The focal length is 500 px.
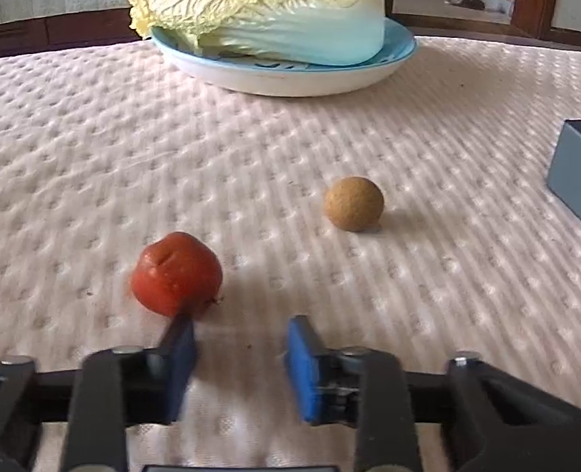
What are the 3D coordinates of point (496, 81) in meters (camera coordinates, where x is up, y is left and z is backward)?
(0.129, -0.180, -0.394)

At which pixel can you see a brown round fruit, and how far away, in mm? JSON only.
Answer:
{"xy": [353, 204], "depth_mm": 215}

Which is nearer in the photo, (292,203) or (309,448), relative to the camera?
(309,448)

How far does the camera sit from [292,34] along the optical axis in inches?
13.12

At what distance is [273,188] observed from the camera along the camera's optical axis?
0.248 metres

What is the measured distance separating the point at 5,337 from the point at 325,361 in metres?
0.121

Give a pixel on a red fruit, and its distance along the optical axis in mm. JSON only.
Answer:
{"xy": [176, 274], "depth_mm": 163}

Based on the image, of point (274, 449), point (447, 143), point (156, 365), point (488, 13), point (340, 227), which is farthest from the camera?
point (488, 13)

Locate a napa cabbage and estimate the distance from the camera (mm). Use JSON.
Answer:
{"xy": [264, 4], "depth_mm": 323}

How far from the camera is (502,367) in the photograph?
6.68 inches

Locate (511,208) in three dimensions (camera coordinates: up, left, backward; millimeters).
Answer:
(14, -117, -248)

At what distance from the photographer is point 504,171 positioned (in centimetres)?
27.7

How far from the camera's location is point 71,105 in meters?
0.308

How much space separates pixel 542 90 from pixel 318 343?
0.376 m

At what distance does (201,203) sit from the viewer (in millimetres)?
233

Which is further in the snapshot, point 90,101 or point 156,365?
point 90,101

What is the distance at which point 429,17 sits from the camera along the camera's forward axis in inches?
92.62

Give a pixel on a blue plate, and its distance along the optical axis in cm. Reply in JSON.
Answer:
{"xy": [291, 75], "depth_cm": 28.8}

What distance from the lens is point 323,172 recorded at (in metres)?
0.263

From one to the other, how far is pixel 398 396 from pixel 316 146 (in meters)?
0.211

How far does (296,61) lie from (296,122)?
0.299 ft
